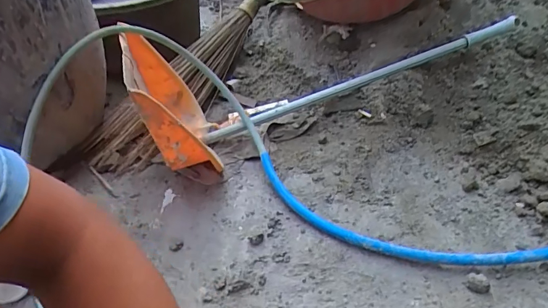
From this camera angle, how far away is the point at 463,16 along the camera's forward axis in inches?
42.01

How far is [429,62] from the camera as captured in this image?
1.00 meters

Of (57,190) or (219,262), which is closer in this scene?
(57,190)

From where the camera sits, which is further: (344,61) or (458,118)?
(344,61)

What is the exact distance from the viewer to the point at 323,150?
34.52 inches

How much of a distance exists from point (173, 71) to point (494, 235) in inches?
29.04

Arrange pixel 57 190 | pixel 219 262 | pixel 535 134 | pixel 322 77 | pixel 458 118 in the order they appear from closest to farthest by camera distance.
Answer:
1. pixel 57 190
2. pixel 219 262
3. pixel 535 134
4. pixel 458 118
5. pixel 322 77

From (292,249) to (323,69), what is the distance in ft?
1.64

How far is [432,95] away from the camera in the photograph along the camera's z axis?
0.96 meters

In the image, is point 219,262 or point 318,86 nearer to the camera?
point 219,262

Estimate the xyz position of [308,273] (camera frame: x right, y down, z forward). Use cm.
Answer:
(5.5, 19.0, 65.8)

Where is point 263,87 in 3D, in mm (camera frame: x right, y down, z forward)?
(-26, -168, 1046)

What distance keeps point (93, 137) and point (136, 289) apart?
74.1cm

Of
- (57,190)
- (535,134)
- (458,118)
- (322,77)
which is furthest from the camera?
(322,77)

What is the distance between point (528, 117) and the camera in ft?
2.79

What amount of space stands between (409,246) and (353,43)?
528mm

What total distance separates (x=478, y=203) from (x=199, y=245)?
0.51 metres

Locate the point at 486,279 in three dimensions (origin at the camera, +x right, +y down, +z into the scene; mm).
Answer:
(323, 192, 631)

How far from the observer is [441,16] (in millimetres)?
1027

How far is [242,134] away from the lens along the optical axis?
92.0 centimetres

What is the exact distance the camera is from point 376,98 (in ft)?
3.06

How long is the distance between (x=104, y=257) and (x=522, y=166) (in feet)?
2.57

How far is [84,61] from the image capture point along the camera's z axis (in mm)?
832
